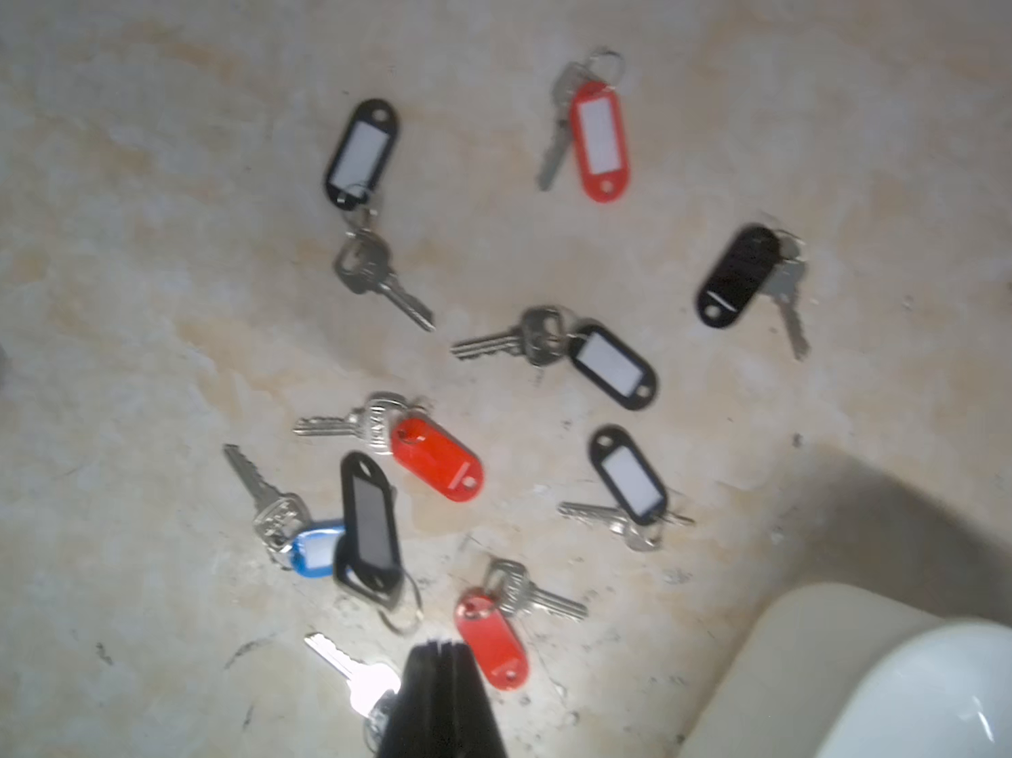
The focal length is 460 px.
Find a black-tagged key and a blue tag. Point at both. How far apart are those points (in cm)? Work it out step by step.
Black-tagged key: pixel (624, 469), depth ≈ 21.6 cm
Blue tag: pixel (316, 540), depth ≈ 21.3 cm
Offset in the image plane ≈ 14.8 cm
Depth offset = 21.6 − 21.3 = 0.3 cm
Total distance = √(offset in the image plane² + depth offset²) = √(14.8² + 0.3²) = 14.8 cm
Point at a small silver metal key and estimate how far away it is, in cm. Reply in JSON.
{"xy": [506, 582], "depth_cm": 21.7}
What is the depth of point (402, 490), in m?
0.215
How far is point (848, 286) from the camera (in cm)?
21.9
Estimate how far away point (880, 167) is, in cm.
21.7
